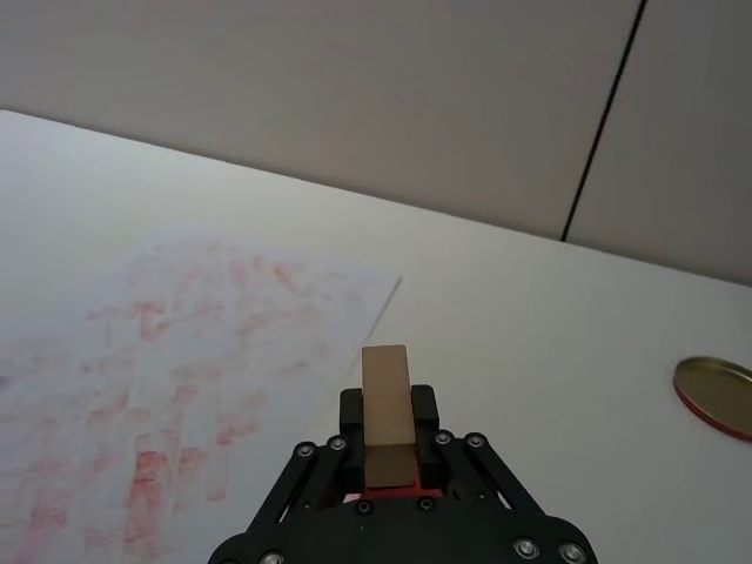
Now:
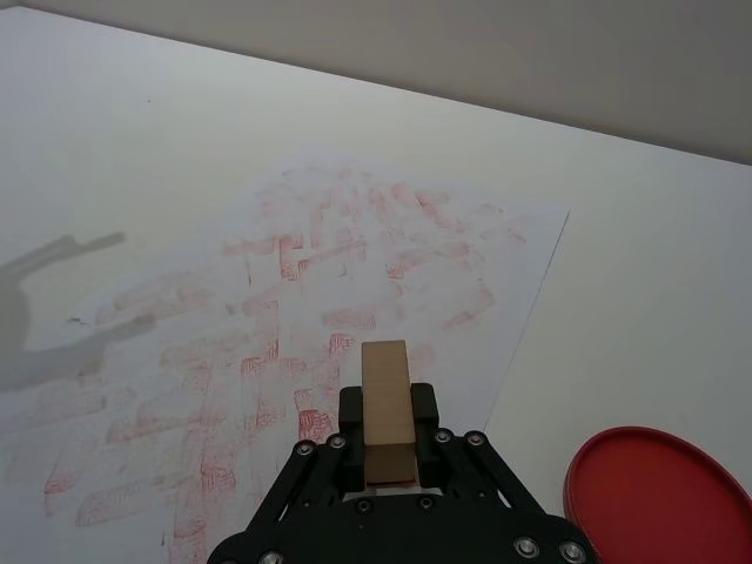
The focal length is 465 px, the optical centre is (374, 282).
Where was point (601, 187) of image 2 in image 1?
[429, 257]
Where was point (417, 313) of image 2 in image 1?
[259, 364]
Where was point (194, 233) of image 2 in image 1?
[61, 301]
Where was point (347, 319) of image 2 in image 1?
[195, 371]
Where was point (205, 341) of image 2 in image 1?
[56, 397]
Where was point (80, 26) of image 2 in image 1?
out of view
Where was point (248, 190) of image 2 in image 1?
[120, 263]
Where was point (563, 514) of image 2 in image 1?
hidden
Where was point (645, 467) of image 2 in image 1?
hidden
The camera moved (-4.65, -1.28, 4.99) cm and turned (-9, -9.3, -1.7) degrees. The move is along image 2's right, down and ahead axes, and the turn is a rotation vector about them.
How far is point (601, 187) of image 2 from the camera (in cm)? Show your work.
Same point in image 1: (429, 257)
Lens distortion: small
Corrected for the turn = (429, 257) rotated by (9, 9.3, 1.7) degrees = (512, 183)
Parallax in x = 512 - 601 = -89 px
Pixels from centre = 512 - 374 = 138 px
Depth = (focal length * move right - pixels from centre * move ahead) / parallax = (465 * (-4.65) - 138 * 4.99) / (-89) = (-2162.25 - 688.62) / (-89) = -2850.87 / (-89) = 32.0 cm
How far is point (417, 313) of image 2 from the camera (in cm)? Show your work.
Same point in image 1: (259, 364)
Lens distortion: small
Corrected for the turn = (259, 364) rotated by (9, 9.3, 1.7) degrees = (337, 287)
Parallax in x = 337 - 417 = -80 px
Pixels from centre = 337 - 374 = -37 px
Depth = (focal length * move right - pixels from centre * move ahead) / parallax = (465 * (-4.65) - (-37) * 4.99) / (-80) = (-2162.25 - (-184.63)) / (-80) = -1977.62 / (-80) = 24.7 cm
